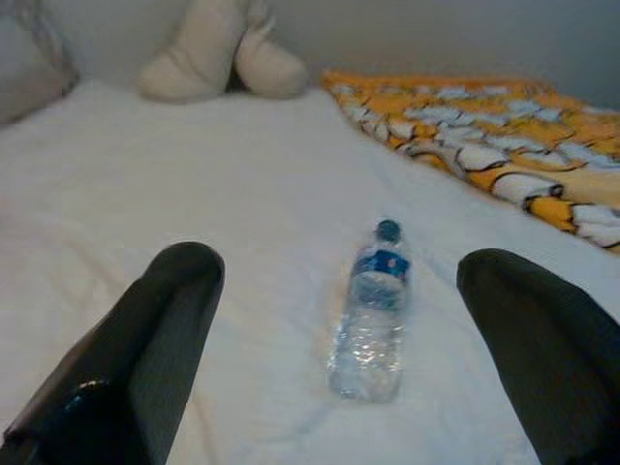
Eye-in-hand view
### How much distance separates the camera from the bottle near 370,309?
[a] 10.7 in
[b] 15.4 in
b

### How much distance separates the camera from pixel 253,320?
[a] 28.6 in
[b] 15.3 in
[c] 8.1 in
b

### Between pixel 272,215 and pixel 77,103, which is nearer the lens?
[a] pixel 272,215
[b] pixel 77,103
a

### Pixel 85,222 and pixel 442,337: which of them is farther from the lens?
[a] pixel 442,337
[b] pixel 85,222
b

### Estimate depth: pixel 258,399.
[a] 25.5 in
[b] 12.6 in
b

### how far away is pixel 398,306 from the camera in this shot
[a] 1.9 in
[b] 3.8 in
[c] 7.7 in
[d] 15.5 in
d

### Tell me the distance between the bottle near 370,309 and pixel 85,222.
[a] 15.6 in
[b] 27.3 in
[c] 47.7 in
a

